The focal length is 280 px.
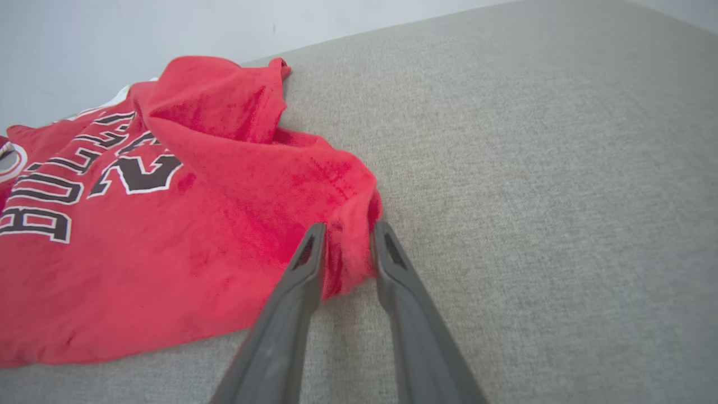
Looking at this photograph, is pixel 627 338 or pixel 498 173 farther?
pixel 498 173

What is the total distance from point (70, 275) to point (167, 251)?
0.233 feet

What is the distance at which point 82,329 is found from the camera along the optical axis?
13.8cm

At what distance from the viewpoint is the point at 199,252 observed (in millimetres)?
149

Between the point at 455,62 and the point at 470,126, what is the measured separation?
0.09 metres

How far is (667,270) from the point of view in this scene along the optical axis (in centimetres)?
10.8

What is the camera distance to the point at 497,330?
11.0cm

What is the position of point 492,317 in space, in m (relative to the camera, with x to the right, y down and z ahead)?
(0.054, 0.039, 0.113)

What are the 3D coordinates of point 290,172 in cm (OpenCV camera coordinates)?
(-3.5, -2.6, 14.1)

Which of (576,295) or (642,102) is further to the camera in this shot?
(642,102)

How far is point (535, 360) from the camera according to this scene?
103 mm

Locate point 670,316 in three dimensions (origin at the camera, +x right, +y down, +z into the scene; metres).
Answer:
(0.119, 0.036, 0.100)

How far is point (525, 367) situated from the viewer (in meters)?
0.10

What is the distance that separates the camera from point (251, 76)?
17.1 centimetres

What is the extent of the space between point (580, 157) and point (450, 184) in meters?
0.07

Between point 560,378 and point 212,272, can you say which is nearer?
point 560,378

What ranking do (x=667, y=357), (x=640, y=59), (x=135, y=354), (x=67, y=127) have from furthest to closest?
1. (x=67, y=127)
2. (x=640, y=59)
3. (x=135, y=354)
4. (x=667, y=357)

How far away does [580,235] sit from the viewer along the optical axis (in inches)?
4.82

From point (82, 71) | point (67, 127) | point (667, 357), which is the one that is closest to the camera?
point (667, 357)

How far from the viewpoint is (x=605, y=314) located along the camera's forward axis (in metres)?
0.10

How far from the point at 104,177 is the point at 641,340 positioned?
1.076 feet

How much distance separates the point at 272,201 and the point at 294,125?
8.9 cm
